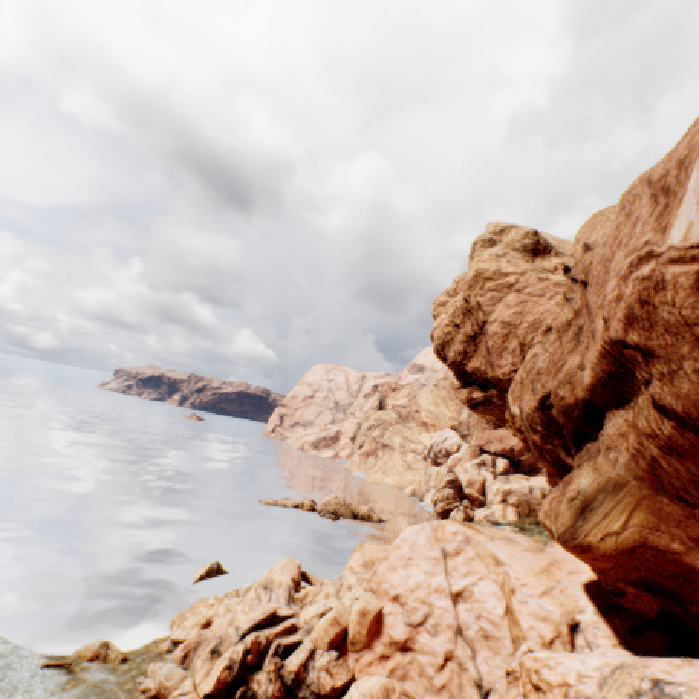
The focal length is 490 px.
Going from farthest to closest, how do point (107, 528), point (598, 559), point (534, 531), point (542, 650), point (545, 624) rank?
point (534, 531), point (107, 528), point (545, 624), point (542, 650), point (598, 559)

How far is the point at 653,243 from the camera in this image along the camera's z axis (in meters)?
11.3

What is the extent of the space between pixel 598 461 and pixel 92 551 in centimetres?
3842

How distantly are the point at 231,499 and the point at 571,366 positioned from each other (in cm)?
5611

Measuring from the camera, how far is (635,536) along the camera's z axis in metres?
12.7

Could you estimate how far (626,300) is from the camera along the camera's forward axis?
11910mm

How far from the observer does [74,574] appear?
107 ft

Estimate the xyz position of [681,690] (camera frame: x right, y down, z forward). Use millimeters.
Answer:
(7988, 8256, 11500)

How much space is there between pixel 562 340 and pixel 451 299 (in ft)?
134

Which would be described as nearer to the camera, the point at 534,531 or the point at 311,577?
the point at 311,577

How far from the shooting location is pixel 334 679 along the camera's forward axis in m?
19.9

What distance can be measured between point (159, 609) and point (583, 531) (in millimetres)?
27530

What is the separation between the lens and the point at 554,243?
63.4 metres

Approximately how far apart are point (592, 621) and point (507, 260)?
4770cm

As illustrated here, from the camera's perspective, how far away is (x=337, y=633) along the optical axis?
20870mm

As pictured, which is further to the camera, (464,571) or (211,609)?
(211,609)

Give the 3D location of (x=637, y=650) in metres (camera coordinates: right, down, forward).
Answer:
(9.09, 9.59, 15.15)

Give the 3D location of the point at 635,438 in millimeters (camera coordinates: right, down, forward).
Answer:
(7174, 2286, 12450)

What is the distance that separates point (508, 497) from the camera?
253 feet

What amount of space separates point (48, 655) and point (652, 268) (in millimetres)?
30377

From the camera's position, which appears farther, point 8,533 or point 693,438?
point 8,533

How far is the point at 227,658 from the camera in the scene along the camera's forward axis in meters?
20.1

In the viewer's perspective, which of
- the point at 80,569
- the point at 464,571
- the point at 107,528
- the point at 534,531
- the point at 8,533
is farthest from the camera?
the point at 534,531
